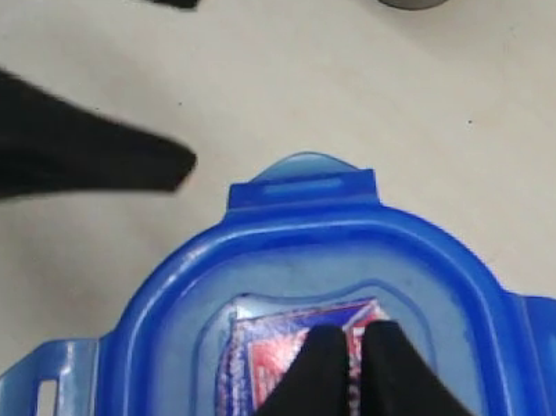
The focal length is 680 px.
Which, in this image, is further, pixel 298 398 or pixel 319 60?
pixel 319 60

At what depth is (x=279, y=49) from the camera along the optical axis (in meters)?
0.401

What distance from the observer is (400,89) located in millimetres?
376

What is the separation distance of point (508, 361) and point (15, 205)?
31.0 centimetres

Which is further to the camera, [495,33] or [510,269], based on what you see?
[495,33]

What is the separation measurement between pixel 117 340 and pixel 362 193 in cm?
5.8

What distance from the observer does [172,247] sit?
34.8 centimetres

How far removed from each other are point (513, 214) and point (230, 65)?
0.593 feet

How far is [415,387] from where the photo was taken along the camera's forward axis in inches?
3.53

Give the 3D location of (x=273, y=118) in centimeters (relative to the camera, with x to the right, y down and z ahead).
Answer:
(-0.2, -4.9, 37.8)

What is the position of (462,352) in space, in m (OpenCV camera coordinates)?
(0.034, 0.027, 0.125)

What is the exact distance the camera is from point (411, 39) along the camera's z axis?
39.1 centimetres

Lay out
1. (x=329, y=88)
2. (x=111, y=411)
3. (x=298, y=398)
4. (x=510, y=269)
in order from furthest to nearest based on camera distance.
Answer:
(x=329, y=88)
(x=510, y=269)
(x=111, y=411)
(x=298, y=398)

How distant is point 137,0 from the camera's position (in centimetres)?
43.4

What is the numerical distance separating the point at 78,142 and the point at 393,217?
0.085 m

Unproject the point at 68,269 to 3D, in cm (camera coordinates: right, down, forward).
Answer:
(-10.4, 3.1, 35.0)

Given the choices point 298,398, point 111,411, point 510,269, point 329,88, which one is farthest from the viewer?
point 329,88

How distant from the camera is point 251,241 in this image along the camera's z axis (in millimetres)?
139

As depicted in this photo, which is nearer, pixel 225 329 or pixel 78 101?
pixel 225 329

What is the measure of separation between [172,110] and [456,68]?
0.161 m

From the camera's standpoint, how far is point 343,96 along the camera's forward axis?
379mm

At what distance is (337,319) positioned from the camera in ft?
0.422

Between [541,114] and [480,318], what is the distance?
0.260 metres
